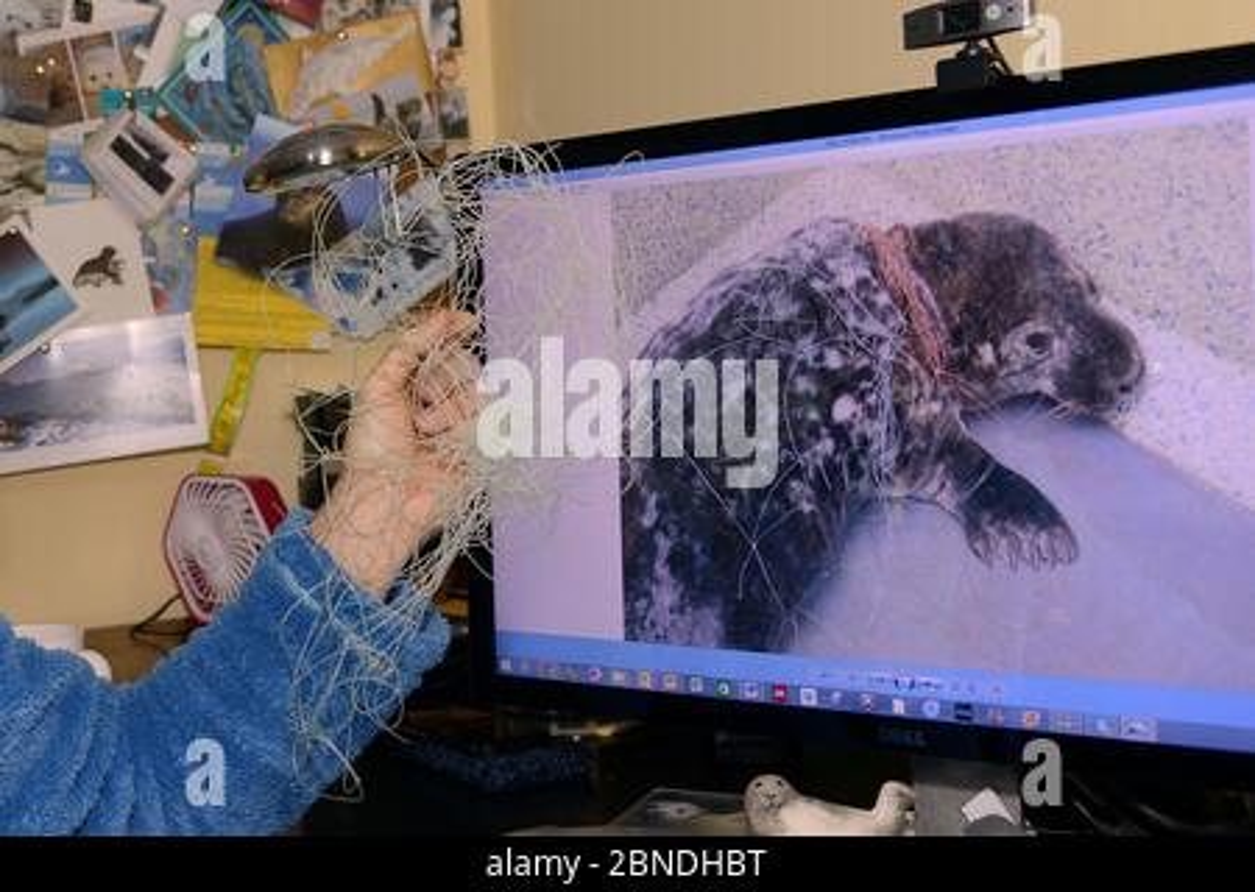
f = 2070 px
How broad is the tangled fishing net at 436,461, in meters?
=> 0.18 m
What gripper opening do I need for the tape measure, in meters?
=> 0.02 m
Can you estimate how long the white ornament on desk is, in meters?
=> 0.10 m
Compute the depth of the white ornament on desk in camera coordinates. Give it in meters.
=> 1.29 m
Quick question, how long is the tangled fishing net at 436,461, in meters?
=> 0.41 m
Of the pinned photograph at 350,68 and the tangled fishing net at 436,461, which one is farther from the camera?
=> The pinned photograph
